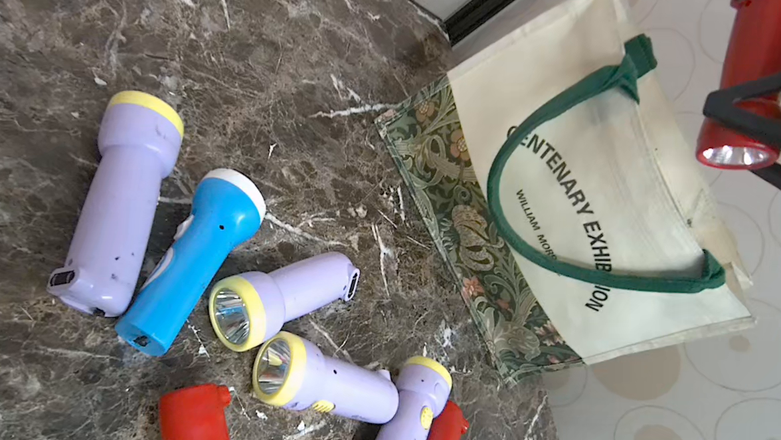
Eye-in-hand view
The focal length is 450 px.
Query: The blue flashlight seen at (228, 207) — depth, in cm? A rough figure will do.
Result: 28 cm
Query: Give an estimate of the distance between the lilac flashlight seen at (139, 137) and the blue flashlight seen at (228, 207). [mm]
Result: 62 mm
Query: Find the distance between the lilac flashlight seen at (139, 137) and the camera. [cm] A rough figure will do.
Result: 26 cm
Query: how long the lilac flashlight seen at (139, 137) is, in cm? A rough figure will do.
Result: 12 cm
